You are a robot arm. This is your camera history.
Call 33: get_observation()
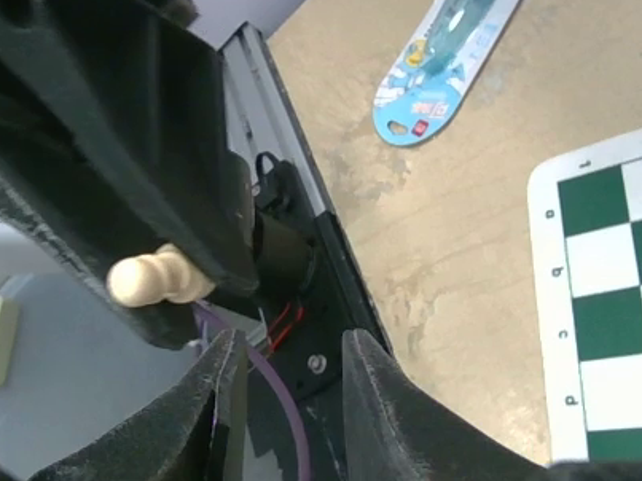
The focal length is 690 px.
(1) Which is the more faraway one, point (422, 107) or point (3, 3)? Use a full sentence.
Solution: From the camera's viewpoint, the farther of point (422, 107) and point (3, 3) is point (422, 107).
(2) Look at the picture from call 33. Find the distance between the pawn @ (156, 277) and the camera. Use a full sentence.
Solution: The range from the camera to the pawn @ (156, 277) is 15.7 centimetres.
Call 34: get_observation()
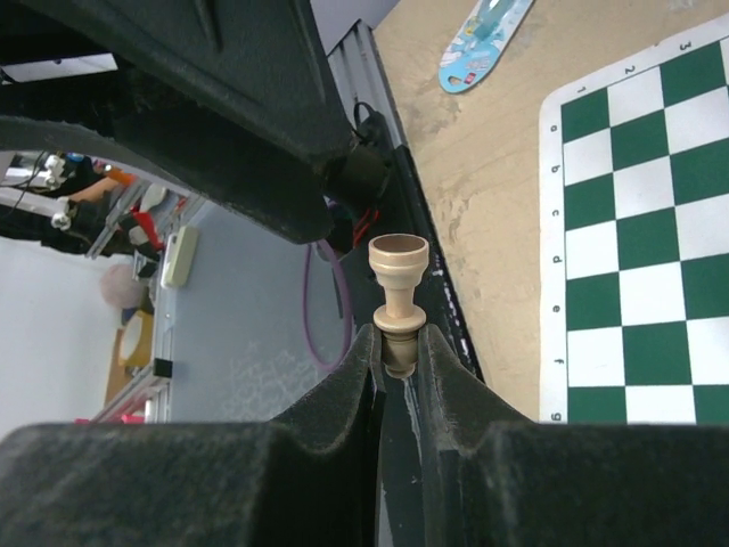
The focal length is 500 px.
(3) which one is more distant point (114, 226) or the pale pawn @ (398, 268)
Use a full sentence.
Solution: Of point (114, 226) and the pale pawn @ (398, 268), the more distant from the viewpoint is point (114, 226).
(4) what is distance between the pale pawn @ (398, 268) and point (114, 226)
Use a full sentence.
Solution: Going straight from the pale pawn @ (398, 268) to point (114, 226) covers 157.1 centimetres.
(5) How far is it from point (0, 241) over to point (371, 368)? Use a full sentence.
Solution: Taking depth into account, point (0, 241) and point (371, 368) are 325.4 centimetres apart.
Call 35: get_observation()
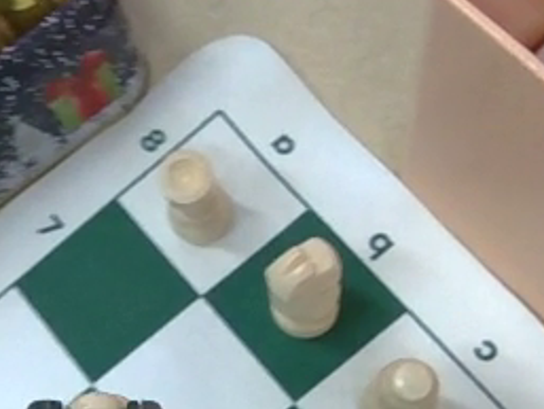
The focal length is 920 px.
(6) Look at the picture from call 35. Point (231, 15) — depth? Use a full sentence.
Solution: From where the picture was taken, point (231, 15) is about 27.3 centimetres away.
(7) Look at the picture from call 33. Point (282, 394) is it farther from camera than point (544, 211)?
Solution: Yep.
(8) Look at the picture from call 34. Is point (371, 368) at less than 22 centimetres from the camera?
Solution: Yep.
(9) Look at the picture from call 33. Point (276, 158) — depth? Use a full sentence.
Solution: Relative to the camera, point (276, 158) sits at a depth of 60.3 centimetres.
